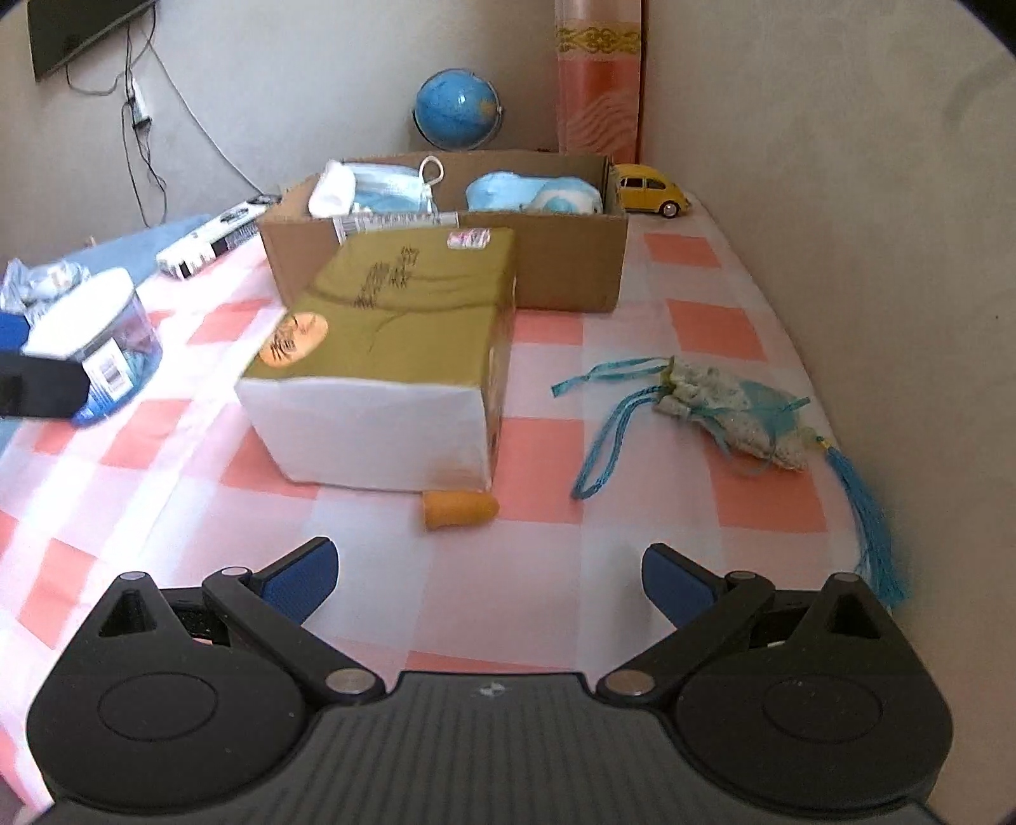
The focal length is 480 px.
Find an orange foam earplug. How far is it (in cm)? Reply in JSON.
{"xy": [459, 508], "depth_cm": 17.2}
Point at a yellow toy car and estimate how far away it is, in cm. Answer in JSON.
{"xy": [651, 190], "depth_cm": 37.7}
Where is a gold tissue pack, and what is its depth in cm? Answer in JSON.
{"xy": [394, 355], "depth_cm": 15.8}
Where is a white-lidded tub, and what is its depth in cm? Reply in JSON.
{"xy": [96, 336], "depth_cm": 21.0}
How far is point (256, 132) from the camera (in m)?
1.065
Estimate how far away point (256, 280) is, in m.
0.344
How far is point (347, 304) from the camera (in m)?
0.181
